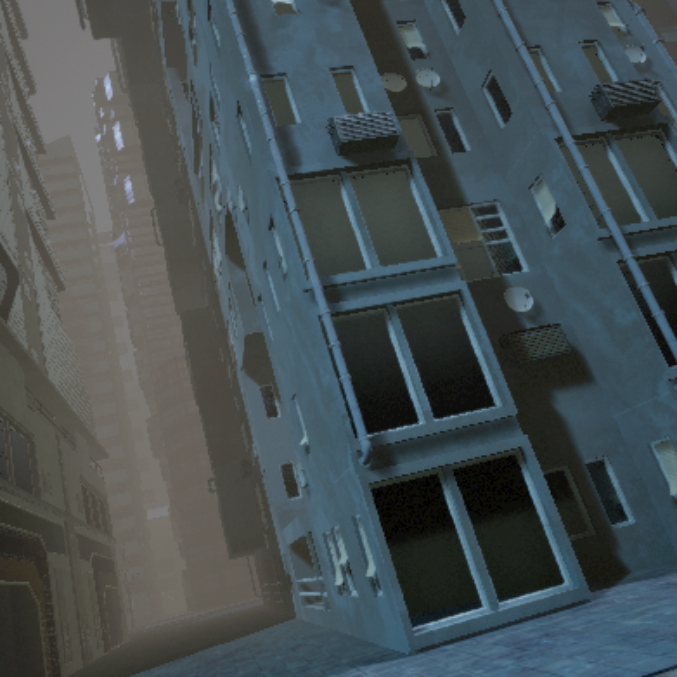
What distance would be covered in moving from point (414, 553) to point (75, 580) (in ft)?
62.0

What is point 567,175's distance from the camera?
12.3 metres

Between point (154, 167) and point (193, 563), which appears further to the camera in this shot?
point (193, 563)

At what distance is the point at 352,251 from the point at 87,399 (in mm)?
30871

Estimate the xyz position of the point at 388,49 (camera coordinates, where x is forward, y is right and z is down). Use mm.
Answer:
(15313, 1129, -7268)

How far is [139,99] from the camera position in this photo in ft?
106

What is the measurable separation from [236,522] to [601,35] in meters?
20.4

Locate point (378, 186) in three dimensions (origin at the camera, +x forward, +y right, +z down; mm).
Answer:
(11555, 690, -2942)

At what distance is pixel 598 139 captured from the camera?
13.2m

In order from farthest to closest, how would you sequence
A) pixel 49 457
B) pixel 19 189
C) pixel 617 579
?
1. pixel 19 189
2. pixel 49 457
3. pixel 617 579

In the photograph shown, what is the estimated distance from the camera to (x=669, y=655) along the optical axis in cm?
519

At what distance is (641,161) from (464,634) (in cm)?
1059

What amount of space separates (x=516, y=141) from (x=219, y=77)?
7.12 meters

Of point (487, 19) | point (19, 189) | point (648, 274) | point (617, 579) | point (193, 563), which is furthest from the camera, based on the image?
point (193, 563)

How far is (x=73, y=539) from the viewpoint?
2251cm

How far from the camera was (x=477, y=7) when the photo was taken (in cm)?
1427

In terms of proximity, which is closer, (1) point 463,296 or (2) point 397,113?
(1) point 463,296

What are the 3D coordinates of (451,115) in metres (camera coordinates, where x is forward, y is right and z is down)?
(14.93, 2.65, -5.44)

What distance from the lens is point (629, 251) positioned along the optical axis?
1138cm

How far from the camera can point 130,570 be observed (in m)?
60.5

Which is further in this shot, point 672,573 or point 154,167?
point 154,167

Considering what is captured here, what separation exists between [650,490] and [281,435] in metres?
11.5

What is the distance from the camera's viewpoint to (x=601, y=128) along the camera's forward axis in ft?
42.9
